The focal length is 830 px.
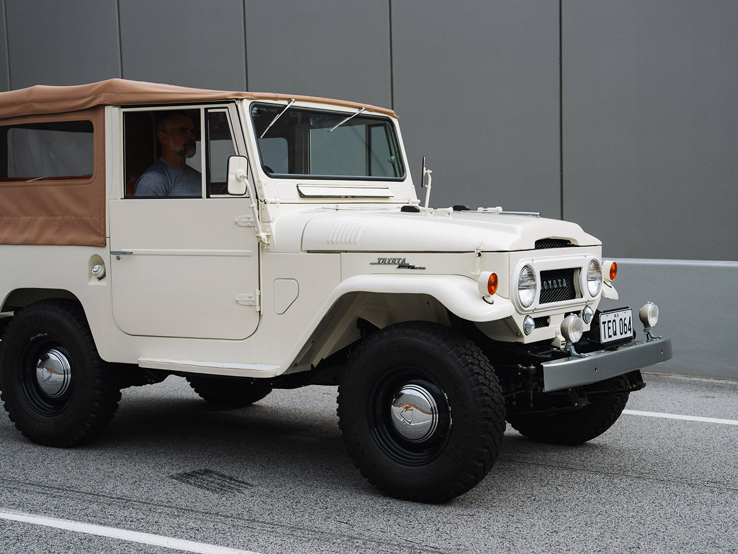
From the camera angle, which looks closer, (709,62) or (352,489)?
(352,489)

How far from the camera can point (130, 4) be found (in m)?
13.8

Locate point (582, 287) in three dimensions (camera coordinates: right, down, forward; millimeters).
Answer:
(1269, 60, 4935)

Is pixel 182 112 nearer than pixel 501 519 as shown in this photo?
No

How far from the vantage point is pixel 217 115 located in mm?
5152

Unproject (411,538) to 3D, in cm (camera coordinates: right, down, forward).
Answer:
(21, 127, 403)

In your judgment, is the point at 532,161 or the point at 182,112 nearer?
the point at 182,112

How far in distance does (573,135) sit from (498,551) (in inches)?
295

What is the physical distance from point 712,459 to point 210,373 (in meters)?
3.22

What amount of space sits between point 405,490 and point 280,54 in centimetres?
922

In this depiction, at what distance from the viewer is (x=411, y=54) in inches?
447

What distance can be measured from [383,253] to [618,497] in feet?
6.13

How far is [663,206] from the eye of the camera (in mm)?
9928

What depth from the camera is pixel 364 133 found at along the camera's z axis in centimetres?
593

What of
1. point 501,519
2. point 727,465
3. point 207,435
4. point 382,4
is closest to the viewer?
point 501,519

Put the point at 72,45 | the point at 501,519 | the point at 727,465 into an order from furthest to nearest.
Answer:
the point at 72,45
the point at 727,465
the point at 501,519

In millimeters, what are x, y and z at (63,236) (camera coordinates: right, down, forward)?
(-2067, -274, 5665)

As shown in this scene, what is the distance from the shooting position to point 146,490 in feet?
15.8

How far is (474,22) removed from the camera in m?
10.9

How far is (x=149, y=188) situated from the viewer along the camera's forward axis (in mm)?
5416

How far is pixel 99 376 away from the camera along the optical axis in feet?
18.3

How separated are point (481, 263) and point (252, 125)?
5.67ft

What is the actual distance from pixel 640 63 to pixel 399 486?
7255 mm
